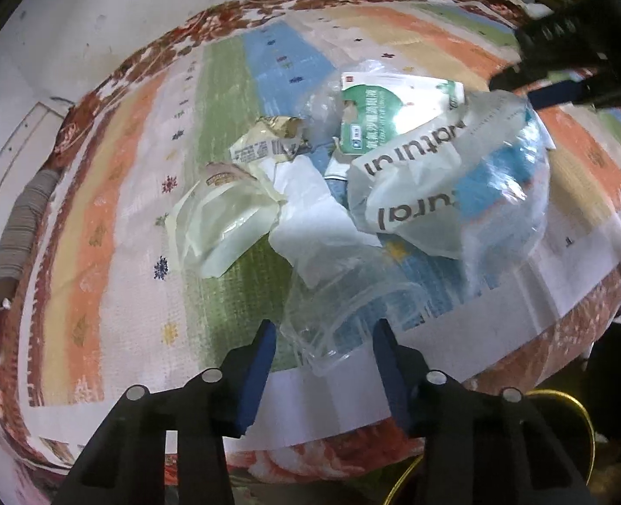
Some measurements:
Please give distance of the torn gold packet at (272, 139) from the yellowish wrapper at (225, 227). In cm, please. The straight-line distance between the torn gold packet at (272, 139) and the yellowish wrapper at (225, 227) is 8.8 centimeters.
Which is farther out, the striped cloth at (116, 219) or the yellowish wrapper at (225, 227)? In terms of distance to the camera, between the striped cloth at (116, 219) and the yellowish wrapper at (225, 227) the larger belongs to the striped cloth.
Are the camera and the torn gold packet at (272, 139) more than 50 centimeters apart? True or false? false
Tell me the distance between the camera and the spot at (186, 99). In cm, please. The distance between the camera and the spot at (186, 99) comes out to 38.9 centimeters.
Which of the green-and-white carton at (389, 110) or the spot at (427, 406) is the shorter distance from the camera? Weighing the green-and-white carton at (389, 110) against the spot at (427, 406) for camera distance, the nearer is the spot at (427, 406).
Guess how far the white tissue at (307, 206) is from the lens. In cm, please. The white tissue at (307, 206) sits 18.6 centimeters from the camera.
Roughly how far is the white tissue at (307, 206) from the spot at (346, 275) in the actual scene, in cm? The Euclidean distance from the white tissue at (307, 206) to the spot at (346, 275) measures 5.5 centimeters.
Of the two, the spot at (273, 266) and the spot at (453, 391), which is closest to the camera? Depth-wise, of the spot at (273, 266) and the spot at (453, 391), the nearer is the spot at (453, 391).
